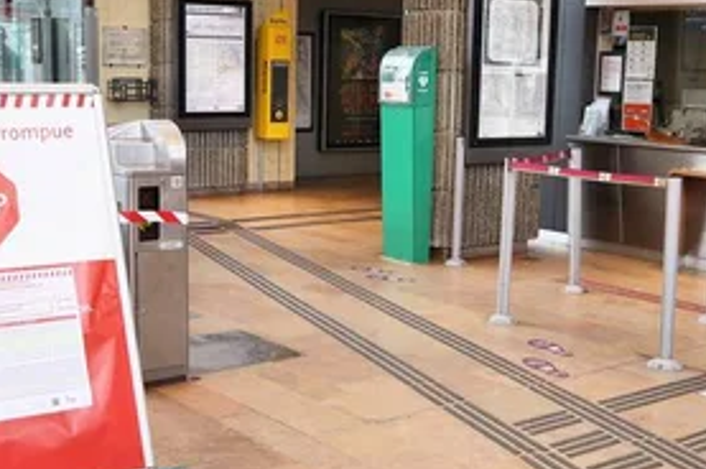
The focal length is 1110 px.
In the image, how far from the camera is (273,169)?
13.1m

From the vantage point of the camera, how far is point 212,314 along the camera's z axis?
6.84m

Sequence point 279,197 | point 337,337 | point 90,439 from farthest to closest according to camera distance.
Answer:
point 279,197
point 337,337
point 90,439

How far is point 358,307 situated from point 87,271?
368cm

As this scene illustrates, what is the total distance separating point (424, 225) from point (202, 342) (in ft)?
9.41

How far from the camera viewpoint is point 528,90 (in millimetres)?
8850

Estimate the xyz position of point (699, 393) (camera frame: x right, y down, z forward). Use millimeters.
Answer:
(1697, 780, 5373)

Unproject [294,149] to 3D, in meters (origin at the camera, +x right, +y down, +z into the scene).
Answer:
(-0.72, -1.04, 13.67)

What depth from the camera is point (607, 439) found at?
4.67 m

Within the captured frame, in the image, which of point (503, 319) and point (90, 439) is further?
point (503, 319)

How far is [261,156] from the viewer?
513 inches

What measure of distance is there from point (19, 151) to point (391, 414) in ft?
7.20

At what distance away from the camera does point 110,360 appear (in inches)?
140

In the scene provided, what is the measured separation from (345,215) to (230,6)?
2804mm

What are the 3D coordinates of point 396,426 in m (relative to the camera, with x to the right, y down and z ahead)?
(0.19, 0.84, 4.80)

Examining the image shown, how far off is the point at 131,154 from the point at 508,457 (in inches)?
85.9

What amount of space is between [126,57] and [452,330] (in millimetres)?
6583

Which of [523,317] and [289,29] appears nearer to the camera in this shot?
[523,317]

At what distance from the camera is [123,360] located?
3.59 metres

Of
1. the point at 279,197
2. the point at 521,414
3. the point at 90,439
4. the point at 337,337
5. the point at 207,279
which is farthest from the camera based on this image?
the point at 279,197

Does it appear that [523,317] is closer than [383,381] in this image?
No

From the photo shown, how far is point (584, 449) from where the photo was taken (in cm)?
454

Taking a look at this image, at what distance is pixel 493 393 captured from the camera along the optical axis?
5.29 metres
